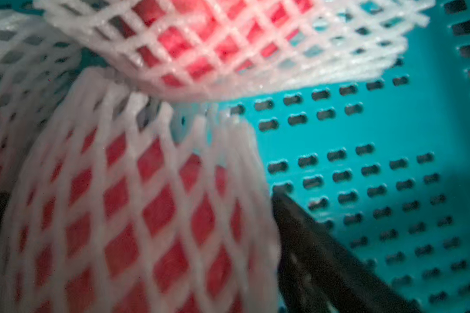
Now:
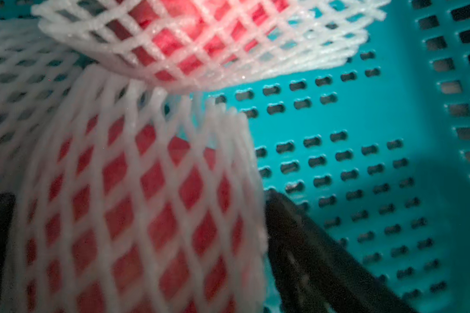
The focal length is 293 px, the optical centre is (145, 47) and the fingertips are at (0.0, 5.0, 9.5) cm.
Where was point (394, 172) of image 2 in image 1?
[425, 188]
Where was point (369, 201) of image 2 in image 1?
[398, 219]
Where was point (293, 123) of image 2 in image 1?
[316, 135]
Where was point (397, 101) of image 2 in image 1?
[428, 112]
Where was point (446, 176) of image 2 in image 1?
out of view
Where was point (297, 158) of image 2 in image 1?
[320, 172]
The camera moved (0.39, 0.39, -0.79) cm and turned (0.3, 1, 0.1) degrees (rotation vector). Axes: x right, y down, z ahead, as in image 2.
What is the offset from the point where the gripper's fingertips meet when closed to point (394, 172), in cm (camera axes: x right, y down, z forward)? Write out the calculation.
In image 1: (425, 188)
Lens distortion: small
Corrected for the turn = (425, 188) rotated by (-0.3, -1, -0.1) degrees = (416, 187)
Shift in x = 416 - 394 = 22 px
Pixels from centre = 416 - 145 = 271 px
Depth = (focal length * move right - pixels from centre * move ahead) / shift = (293 * 0.39 - 271 * (-0.79)) / 22 = (114.27 - (-214.09)) / 22 = 328.36 / 22 = 14.9 cm
Right of the camera: about 12.7 cm
Down from the camera: about 6.0 cm
Offset = (right, down, depth) - fingertips = (12.7, 6.0, 14.9) - (0.0, 5.0, 9.5) = (12.7, 1.0, 5.4) cm
Would closing now pinch that exact spot? no
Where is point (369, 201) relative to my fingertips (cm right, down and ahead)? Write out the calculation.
In image 1: (398, 219)
Lens distortion: small
Corrected for the turn = (398, 219) rotated by (-0.3, -1, -0.1) degrees = (390, 218)
Shift in x = 390 - 369 = 21 px
Pixels from centre = 390 - 145 = 245 px
Depth = (focal length * move right - pixels from centre * move ahead) / shift = (293 * 0.39 - 245 * (-0.79)) / 21 = (114.27 - (-193.55)) / 21 = 307.82 / 21 = 14.7 cm
Right of the camera: about 11.3 cm
Down from the camera: about 7.3 cm
Offset = (right, down, depth) - fingertips = (11.3, 7.3, 14.7) - (0.0, 5.0, 9.5) = (11.3, 2.3, 5.2) cm
Would closing now pinch that exact spot? no
